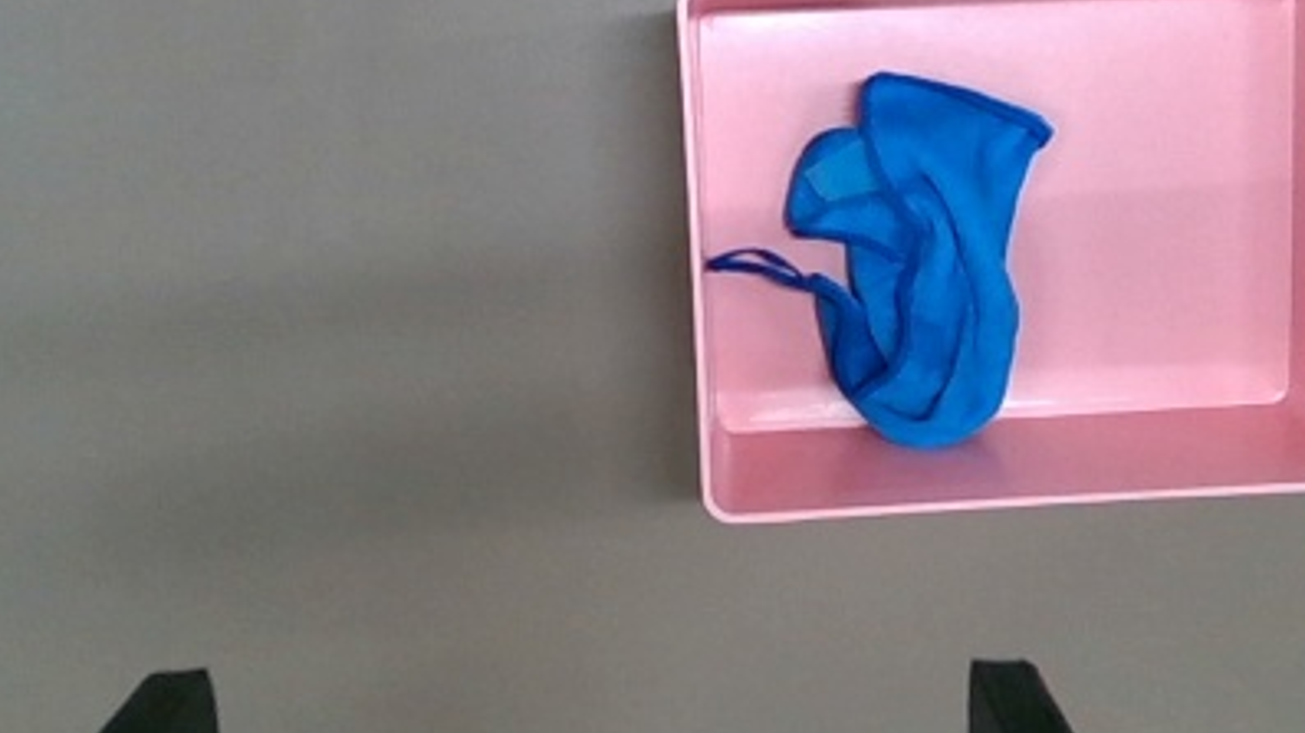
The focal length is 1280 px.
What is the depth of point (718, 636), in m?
0.68
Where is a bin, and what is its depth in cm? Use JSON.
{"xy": [1198, 221], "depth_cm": 65.2}
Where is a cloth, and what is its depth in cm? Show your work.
Location: (925, 258)
Endpoints: (828, 364), (1040, 117)
Span in the image = √((1040 - 828)² + (364 - 117)²) = 326 px
Physical span ≈ 16.2 cm
Depth = focal length · physical span / span in the image = 1280 · 16.2 / 326 = 63.6 cm
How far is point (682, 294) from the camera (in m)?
0.65
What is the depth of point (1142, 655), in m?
0.68
